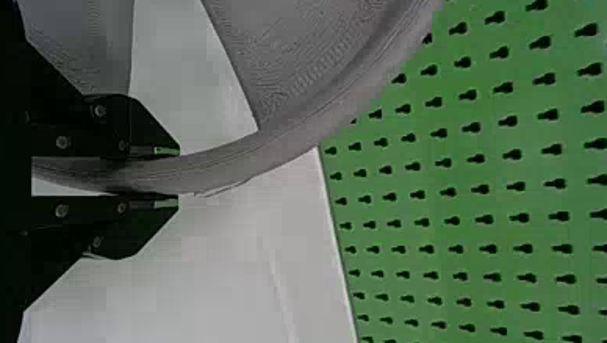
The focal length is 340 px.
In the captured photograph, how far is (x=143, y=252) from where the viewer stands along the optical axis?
0.337 m

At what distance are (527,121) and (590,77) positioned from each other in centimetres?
8.6

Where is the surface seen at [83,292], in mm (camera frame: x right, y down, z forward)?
(-187, 103, 289)

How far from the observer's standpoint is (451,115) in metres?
0.521

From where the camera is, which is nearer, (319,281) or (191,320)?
(191,320)

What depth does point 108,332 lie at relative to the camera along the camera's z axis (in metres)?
0.300

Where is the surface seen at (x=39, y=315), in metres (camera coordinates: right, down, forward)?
(-0.203, 0.111, 0.262)

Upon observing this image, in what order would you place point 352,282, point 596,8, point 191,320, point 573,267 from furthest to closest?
point 352,282
point 573,267
point 596,8
point 191,320

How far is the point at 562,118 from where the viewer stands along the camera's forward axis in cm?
44.6

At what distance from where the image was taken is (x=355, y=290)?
2.204ft

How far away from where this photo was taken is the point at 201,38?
0.438 m

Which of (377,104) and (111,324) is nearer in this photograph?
(111,324)

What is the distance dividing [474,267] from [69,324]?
548mm

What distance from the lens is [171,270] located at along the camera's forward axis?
0.360m

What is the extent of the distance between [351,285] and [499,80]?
0.453 m

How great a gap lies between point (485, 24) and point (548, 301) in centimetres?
42.9

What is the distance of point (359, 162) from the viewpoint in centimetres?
61.9

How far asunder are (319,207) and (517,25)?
41.5 centimetres

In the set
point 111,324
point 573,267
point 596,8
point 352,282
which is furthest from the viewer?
point 352,282

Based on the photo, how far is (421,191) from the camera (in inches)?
22.81

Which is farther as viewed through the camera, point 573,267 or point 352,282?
point 352,282

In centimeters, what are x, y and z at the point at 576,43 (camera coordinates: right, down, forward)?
(35.4, -16.7, 42.4)

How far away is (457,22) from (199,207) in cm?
44.8
